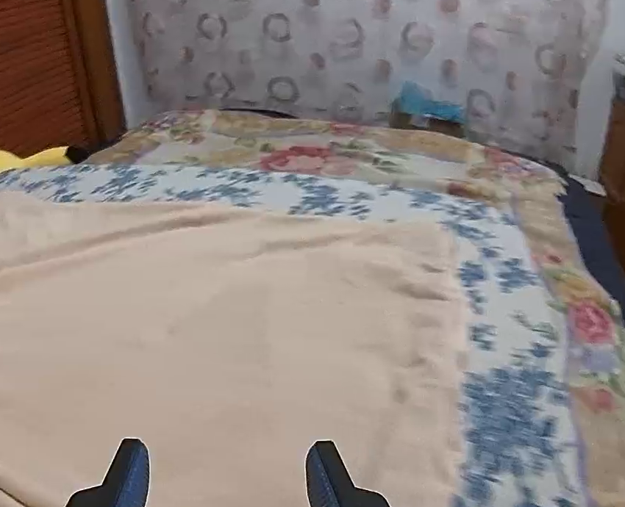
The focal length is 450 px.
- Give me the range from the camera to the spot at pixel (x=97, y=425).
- 8.3 inches
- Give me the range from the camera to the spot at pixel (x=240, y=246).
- 14.2 inches
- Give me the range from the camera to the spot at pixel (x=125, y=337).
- 10.7 inches
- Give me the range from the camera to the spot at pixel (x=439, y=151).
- 53.6 inches
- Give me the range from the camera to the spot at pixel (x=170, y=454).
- 8.0 inches
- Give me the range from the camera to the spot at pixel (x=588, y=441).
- 20.5 inches
